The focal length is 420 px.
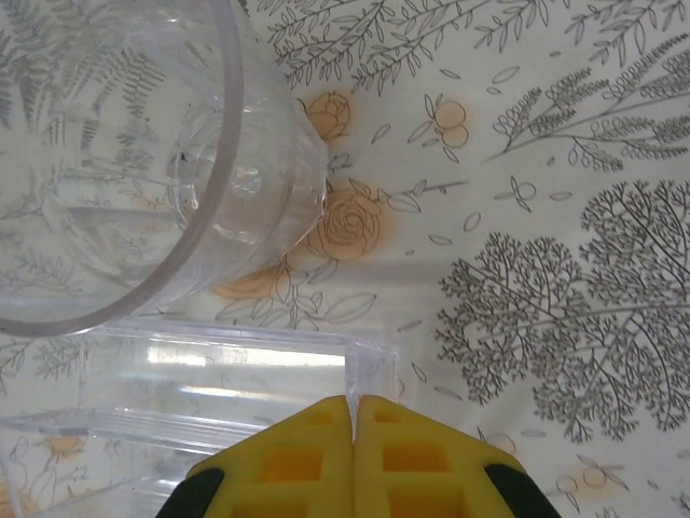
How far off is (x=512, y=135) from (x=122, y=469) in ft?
0.668

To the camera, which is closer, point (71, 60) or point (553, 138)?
point (553, 138)

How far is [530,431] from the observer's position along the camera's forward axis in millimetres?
142

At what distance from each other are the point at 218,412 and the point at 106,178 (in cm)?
10.9

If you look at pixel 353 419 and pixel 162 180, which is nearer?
pixel 353 419

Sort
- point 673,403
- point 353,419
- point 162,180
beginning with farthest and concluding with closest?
point 162,180
point 673,403
point 353,419

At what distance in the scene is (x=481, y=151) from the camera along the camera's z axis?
0.471 ft

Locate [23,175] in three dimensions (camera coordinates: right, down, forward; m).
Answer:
(-0.145, -0.037, 0.186)

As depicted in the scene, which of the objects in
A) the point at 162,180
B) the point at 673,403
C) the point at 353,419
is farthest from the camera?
the point at 162,180

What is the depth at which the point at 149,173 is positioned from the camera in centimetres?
17.3

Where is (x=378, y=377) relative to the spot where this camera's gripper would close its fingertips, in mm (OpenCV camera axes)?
(10, 7, 60)

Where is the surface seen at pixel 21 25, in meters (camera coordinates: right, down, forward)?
(-0.144, -0.103, 0.184)

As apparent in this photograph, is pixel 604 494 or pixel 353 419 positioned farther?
pixel 604 494

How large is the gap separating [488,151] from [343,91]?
0.185ft

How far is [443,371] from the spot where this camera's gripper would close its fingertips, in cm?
6.4

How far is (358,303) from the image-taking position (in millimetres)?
154

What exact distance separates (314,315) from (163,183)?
83mm

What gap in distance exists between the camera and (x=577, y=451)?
13.9 cm

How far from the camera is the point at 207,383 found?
0.550 feet

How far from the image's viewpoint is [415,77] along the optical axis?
14.8cm

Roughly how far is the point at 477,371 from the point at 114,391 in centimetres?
14.9

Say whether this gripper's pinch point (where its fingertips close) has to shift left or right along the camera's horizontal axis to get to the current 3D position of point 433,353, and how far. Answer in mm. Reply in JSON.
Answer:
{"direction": "right", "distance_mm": 29}

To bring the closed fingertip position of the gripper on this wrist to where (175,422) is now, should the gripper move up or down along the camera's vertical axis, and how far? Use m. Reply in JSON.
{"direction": "down", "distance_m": 0.031}

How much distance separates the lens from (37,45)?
18.3cm

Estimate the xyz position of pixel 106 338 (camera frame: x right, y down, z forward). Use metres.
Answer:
(-0.103, 0.034, 0.178)

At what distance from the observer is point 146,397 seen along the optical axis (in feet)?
0.571

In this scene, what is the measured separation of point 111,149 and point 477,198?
15.0 cm
